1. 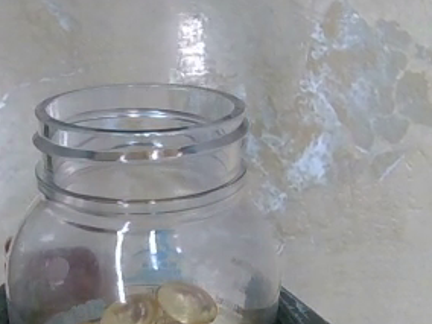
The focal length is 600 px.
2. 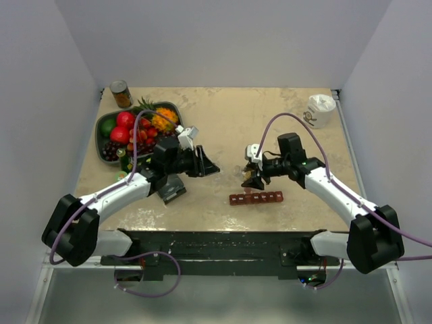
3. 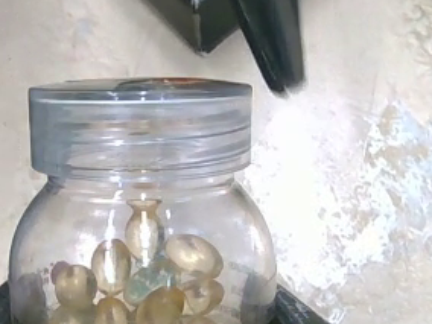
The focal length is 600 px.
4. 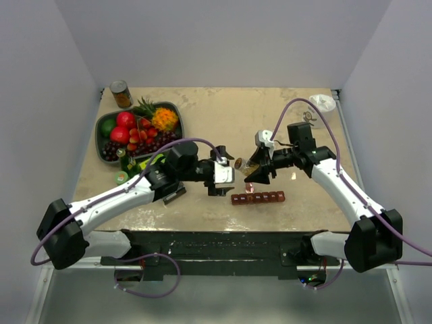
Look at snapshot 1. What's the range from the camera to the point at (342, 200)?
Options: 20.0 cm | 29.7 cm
29.7 cm

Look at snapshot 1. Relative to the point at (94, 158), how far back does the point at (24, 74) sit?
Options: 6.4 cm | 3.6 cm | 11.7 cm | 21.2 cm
21.2 cm

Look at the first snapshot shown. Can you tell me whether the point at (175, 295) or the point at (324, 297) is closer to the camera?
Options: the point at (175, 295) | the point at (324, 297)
the point at (175, 295)

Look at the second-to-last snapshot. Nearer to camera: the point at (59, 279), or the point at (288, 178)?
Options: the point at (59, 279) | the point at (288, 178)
the point at (59, 279)

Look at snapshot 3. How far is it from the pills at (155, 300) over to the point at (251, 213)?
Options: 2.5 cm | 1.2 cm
2.5 cm

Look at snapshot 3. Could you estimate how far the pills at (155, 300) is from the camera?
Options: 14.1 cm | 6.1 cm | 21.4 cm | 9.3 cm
9.3 cm

